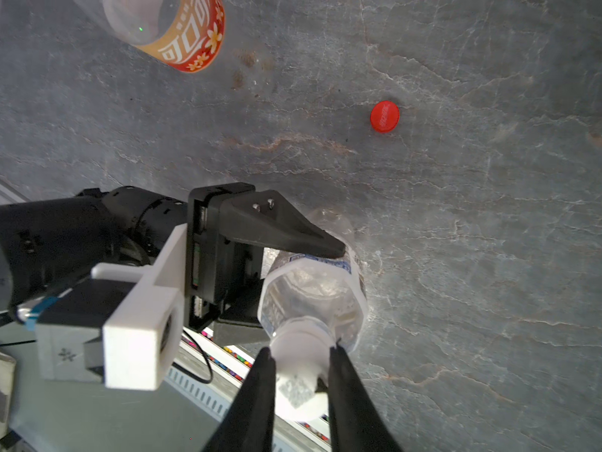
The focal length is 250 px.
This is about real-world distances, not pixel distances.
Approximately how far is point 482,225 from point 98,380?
1.059 feet

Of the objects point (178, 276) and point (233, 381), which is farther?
point (233, 381)

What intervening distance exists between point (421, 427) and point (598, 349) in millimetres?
200

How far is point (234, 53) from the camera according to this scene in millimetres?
300

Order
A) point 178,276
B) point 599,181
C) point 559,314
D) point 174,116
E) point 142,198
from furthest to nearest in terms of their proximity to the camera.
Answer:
point 174,116 → point 559,314 → point 599,181 → point 142,198 → point 178,276

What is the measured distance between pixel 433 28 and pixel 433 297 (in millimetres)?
262

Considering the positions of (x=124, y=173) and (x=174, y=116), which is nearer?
(x=174, y=116)

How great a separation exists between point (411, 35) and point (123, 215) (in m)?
0.31

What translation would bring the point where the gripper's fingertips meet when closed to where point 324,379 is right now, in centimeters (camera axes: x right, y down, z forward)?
(0.9, 0.6, 0.1)

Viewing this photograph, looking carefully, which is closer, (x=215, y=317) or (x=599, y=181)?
(x=215, y=317)

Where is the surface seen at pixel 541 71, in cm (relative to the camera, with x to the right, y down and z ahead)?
(22.2, -13.3, 23.2)

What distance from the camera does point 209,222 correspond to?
0.16 metres

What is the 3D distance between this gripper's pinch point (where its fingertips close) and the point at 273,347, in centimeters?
1.3

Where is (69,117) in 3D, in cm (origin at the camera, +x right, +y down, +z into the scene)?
(-35.7, -15.5, 38.2)

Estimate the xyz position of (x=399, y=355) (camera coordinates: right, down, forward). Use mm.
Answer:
(120, 146, 313)

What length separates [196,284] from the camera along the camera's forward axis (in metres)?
0.18

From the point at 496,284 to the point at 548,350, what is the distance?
0.274 ft

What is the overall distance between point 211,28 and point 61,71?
1.203 ft

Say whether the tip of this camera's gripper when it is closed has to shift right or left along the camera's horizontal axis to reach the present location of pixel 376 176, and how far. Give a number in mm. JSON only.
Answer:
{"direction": "right", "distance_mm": 85}

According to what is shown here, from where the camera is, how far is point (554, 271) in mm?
258

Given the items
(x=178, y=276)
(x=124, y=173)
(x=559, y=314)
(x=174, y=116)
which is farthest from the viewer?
(x=124, y=173)

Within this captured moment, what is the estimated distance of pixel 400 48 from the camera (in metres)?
0.26

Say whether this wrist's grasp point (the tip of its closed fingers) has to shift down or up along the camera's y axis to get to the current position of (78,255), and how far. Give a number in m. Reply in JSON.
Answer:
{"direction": "up", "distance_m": 0.030}

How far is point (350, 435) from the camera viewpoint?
0.06 metres

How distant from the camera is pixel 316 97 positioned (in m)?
0.28

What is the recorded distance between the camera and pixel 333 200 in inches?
11.85

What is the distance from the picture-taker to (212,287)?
0.570 ft
